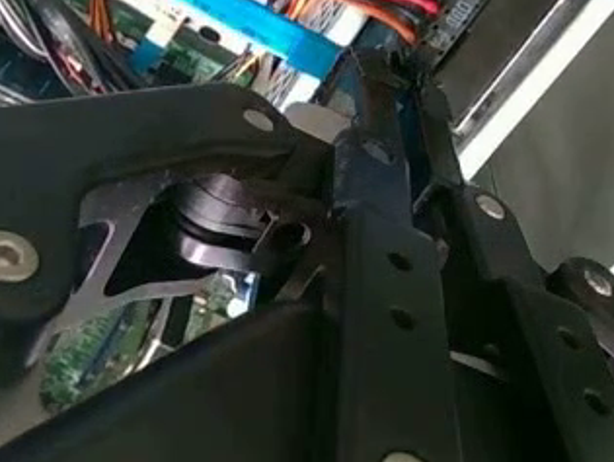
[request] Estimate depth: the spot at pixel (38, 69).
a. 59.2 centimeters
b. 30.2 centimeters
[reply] b.
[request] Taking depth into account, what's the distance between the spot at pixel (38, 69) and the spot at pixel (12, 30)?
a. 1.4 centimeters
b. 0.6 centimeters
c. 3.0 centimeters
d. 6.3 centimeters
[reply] d.
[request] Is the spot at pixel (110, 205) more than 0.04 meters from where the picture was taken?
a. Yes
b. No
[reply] a.
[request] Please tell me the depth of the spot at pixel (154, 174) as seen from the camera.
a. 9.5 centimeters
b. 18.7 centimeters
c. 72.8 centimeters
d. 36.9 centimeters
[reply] a.
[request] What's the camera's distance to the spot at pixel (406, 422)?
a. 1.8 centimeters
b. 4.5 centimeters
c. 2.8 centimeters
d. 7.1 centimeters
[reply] d.
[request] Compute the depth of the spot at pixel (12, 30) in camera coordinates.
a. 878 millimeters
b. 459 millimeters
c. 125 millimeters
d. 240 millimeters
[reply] d.
